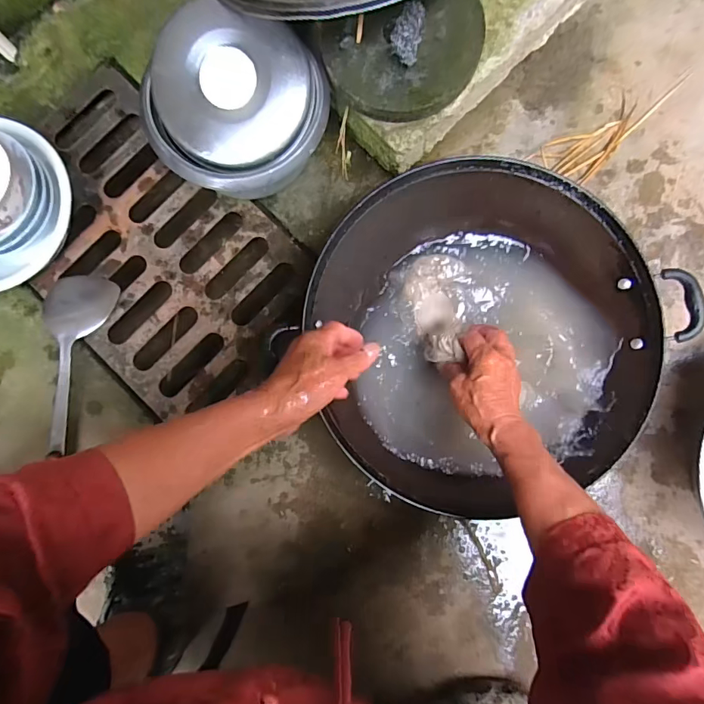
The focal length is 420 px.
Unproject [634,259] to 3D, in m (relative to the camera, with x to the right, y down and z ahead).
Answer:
(0.314, -0.102, 0.482)

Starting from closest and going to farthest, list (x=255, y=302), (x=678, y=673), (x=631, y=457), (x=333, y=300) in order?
1. (x=678, y=673)
2. (x=333, y=300)
3. (x=631, y=457)
4. (x=255, y=302)

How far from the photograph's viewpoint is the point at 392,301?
542 mm

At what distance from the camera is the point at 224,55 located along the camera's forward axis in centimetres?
47.4

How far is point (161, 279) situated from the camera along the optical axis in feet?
1.91

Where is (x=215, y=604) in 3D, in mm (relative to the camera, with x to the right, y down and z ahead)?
(-174, 323, 529)

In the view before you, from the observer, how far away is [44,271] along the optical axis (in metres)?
0.56

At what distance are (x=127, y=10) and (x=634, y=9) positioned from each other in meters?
0.70

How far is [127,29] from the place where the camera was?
1.993 ft

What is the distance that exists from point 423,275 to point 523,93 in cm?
29.9

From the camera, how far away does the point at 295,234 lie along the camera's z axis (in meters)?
0.61

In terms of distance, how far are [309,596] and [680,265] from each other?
657 mm

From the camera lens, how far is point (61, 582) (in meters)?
0.25

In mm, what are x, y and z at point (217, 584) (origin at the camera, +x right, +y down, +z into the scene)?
(-174, 302, 536)

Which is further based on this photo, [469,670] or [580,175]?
[580,175]

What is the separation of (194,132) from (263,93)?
90 millimetres

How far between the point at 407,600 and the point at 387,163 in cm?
57.4

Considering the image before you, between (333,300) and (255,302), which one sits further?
(255,302)

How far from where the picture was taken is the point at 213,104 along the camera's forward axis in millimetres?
484

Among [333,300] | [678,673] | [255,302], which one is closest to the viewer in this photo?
[678,673]

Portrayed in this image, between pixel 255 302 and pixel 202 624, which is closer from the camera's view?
pixel 202 624

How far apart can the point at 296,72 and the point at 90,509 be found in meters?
0.48

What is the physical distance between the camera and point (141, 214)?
23.24 inches
